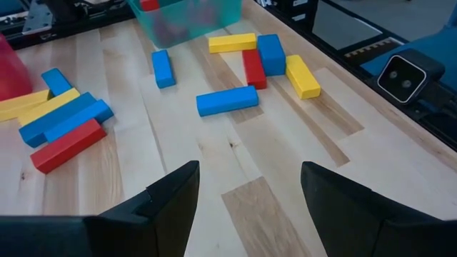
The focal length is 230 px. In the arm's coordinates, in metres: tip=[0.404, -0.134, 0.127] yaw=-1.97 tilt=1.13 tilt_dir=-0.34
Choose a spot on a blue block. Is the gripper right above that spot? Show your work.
Blue block: pixel (233, 99)
Spot straight below the gripper: (261, 250)
Error right in the picture ~ -0.017 m
Error up in the picture ~ 0.162 m
Picture right, in the arm's axes = (cos(yaw), sin(yaw)) = (cos(-1.97), sin(-1.97)) = (-0.389, -0.921)
Picture up, in the arm's axes = (-sin(yaw), cos(yaw)) = (0.921, -0.389)
Move = error right * picture right + error up * picture up = -0.017 * (-0.389, -0.921) + 0.162 * (0.921, -0.389) = (0.156, -0.047) m
Goal = tip + move = (0.404, -0.134) + (0.156, -0.047) = (0.560, -0.181) m
Length of the move = sqrt(0.156**2 + (-0.047)**2) = 0.163 m
Lined up (within 0.02 m)? 0.163 >= 0.02, so no
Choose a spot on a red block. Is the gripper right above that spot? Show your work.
Red block: pixel (51, 156)
Spot straight below the gripper: (261, 250)
Error right in the picture ~ -0.218 m
Error up in the picture ~ 0.092 m
Picture right, in the arm's axes = (cos(yaw), sin(yaw)) = (cos(-1.97), sin(-1.97)) = (-0.389, -0.921)
Picture up, in the arm's axes = (-sin(yaw), cos(yaw)) = (0.921, -0.389)
Move = error right * picture right + error up * picture up = -0.218 * (-0.389, -0.921) + 0.092 * (0.921, -0.389) = (0.170, 0.165) m
Goal = tip + move = (0.404, -0.134) + (0.170, 0.165) = (0.574, 0.031) m
Length of the move = sqrt(0.170**2 + 0.165**2) = 0.237 m
Lined up (within 0.02 m)? 0.237 >= 0.02, so no
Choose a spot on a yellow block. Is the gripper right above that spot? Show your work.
Yellow block: pixel (307, 86)
Spot straight below the gripper: (261, 250)
Error right in the picture ~ 0.073 m
Error up in the picture ~ 0.176 m
Picture right, in the arm's axes = (cos(yaw), sin(yaw)) = (cos(-1.97), sin(-1.97)) = (-0.389, -0.921)
Picture up, in the arm's axes = (-sin(yaw), cos(yaw)) = (0.921, -0.389)
Move = error right * picture right + error up * picture up = 0.073 * (-0.389, -0.921) + 0.176 * (0.921, -0.389) = (0.134, -0.136) m
Goal = tip + move = (0.404, -0.134) + (0.134, -0.136) = (0.538, -0.270) m
Length of the move = sqrt(0.134**2 + (-0.136)**2) = 0.191 m
Lined up (within 0.02 m)? 0.191 >= 0.02, so no
